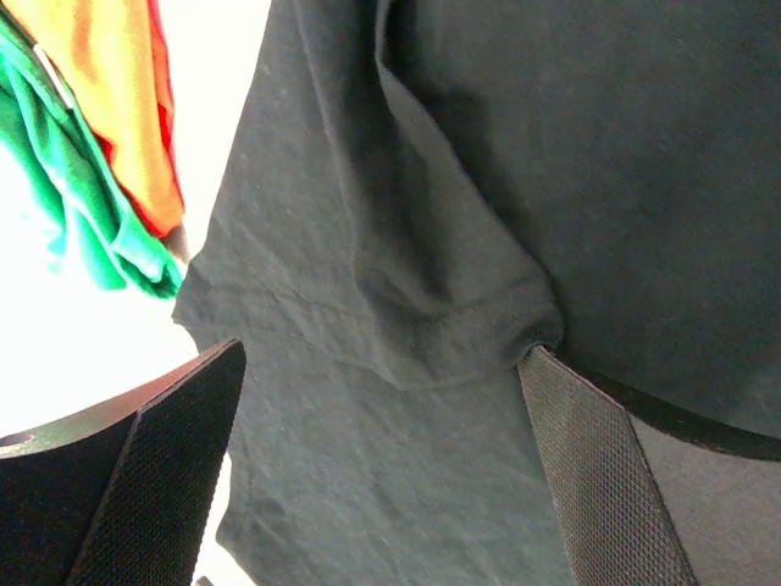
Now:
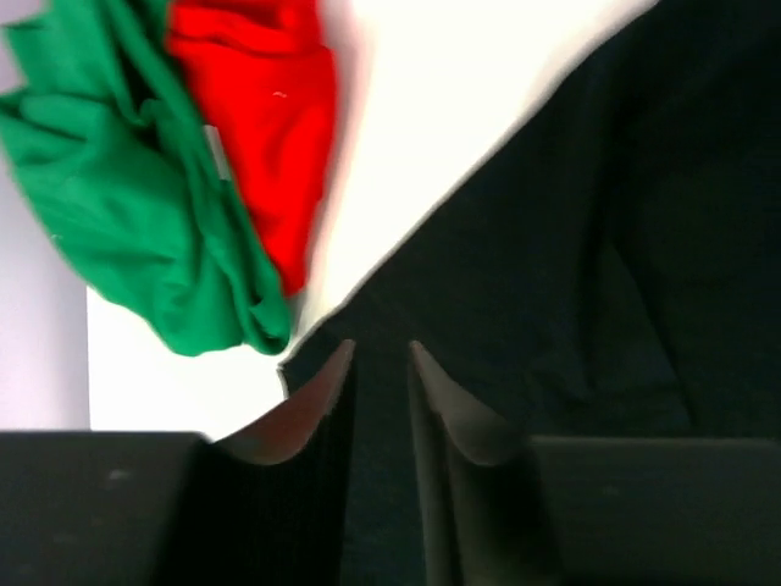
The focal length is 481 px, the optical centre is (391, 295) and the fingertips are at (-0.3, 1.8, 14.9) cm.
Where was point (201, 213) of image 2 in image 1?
[38, 144]
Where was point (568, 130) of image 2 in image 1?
out of view
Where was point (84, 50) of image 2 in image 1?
out of view
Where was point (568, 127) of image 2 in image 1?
out of view
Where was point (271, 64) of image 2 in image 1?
out of view
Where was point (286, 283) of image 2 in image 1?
[147, 217]
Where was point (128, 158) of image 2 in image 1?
out of view
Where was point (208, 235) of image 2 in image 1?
[48, 166]
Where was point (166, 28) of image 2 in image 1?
out of view
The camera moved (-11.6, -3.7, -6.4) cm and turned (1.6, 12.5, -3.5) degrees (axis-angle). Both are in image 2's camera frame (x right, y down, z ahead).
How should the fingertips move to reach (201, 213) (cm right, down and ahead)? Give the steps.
Same point in image 1: (38, 144)
Lens distortion: small
Without the rotation = (38, 144) rotated by (-1.6, -12.5, 3.5) degrees = (-140, 98)
Parallax in x = -140 - 201 = -341 px
Pixels from centre = -140 - 391 = -531 px
Depth = (focal length · move right - pixels from centre · move ahead) / parallax = (481 · (-11.6) - (-531) · (-6.4)) / (-341) = (-5579.6 - 3398.4) / (-341) = -8978 / (-341) = 26.3 cm
Right of the camera = (x - centre x) · depth / focal length = (201 - 391) · 26.3 / 481 = -10.4 cm
Down from the camera = (y - centre y) · depth / focal length = (213 - 295) · 26.3 / 481 = -4.5 cm
Offset = (right, down, depth) - fingertips = (-10.4, -4.5, 26.3) - (-0.3, 1.8, 14.9) = (-10.1, -6.3, 11.4) cm
Between the fingers? no
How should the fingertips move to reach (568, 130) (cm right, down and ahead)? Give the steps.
Same point in image 1: out of view, so can't triangulate
Estimated depth ≈ 19.9 cm
Right of the camera = (x - centre x) · depth / focal length = (568 - 391) · 19.9 / 481 = 7.3 cm
Down from the camera = (y - centre y) · depth / focal length = (130 - 295) · 19.9 / 481 = -6.8 cm
Offset = (right, down, depth) - fingertips = (7.3, -6.8, 19.9) - (-0.3, 1.8, 14.9) = (7.6, -8.6, 5.0) cm
Between the fingers? no
